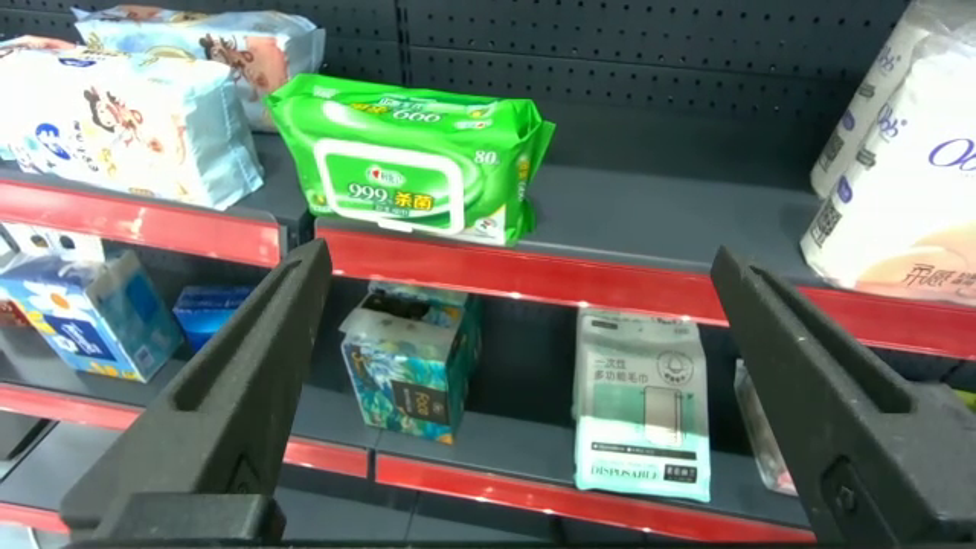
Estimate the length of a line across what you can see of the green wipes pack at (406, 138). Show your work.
Actual size ≈ 10.7 cm
Edge pixels: (396, 227), (412, 89)
Size in the image = √((412 − 396)² + (227 − 89)²) = 139 px
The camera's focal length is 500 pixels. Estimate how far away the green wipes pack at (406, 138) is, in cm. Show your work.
Depth = focal length × actual size / size in the image = 500 × 10.7 / 139 = 38.5 cm
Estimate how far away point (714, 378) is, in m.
0.788
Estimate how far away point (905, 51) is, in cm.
35.5
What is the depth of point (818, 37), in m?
0.522
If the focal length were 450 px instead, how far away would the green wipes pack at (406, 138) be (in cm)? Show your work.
Depth = focal length × actual size / size in the image = 450 × 10.7 / 139 = 34.6 cm
